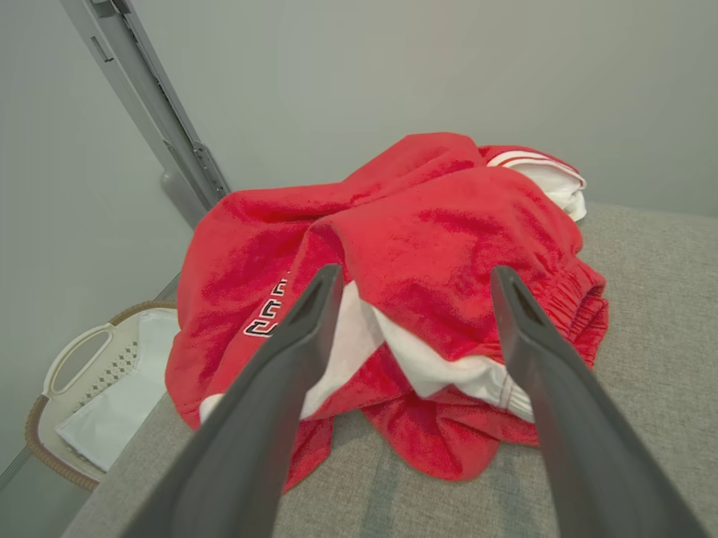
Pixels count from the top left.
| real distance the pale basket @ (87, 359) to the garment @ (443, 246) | 62.1 centimetres |
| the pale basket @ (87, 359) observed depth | 57.0 centimetres |
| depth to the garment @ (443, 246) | 13.5 centimetres |
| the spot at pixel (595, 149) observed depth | 46.4 centimetres |
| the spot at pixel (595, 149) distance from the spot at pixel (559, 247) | 42.6 centimetres |
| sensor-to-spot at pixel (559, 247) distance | 15.0 centimetres |
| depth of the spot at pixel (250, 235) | 23.8 centimetres |
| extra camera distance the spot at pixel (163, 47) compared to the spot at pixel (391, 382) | 46.2 centimetres |
